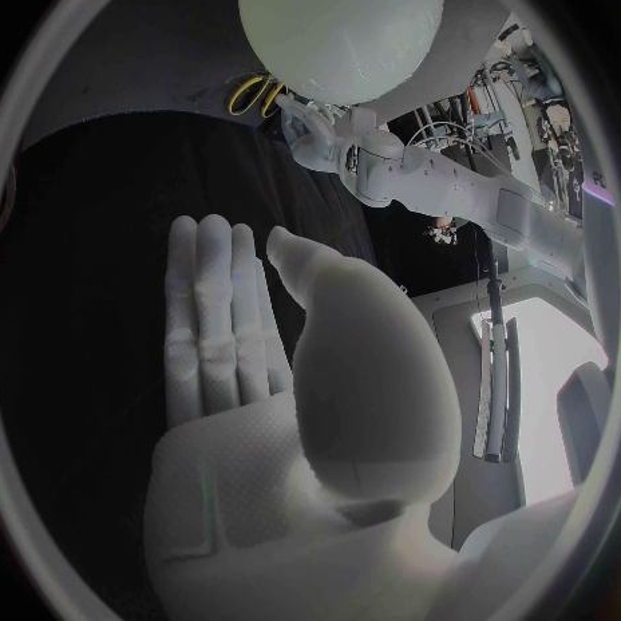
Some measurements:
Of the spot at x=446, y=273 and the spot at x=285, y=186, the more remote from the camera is the spot at x=446, y=273.
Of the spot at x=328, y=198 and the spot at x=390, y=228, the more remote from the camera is the spot at x=390, y=228.
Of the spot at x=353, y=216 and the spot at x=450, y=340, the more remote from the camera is the spot at x=353, y=216.
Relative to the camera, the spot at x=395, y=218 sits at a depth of 7.8 feet.
